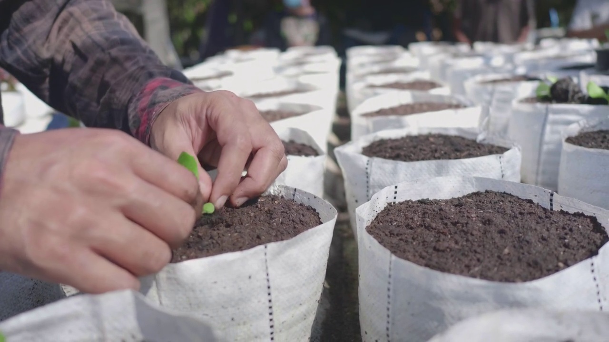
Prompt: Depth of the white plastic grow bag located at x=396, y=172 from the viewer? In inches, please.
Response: 41 inches

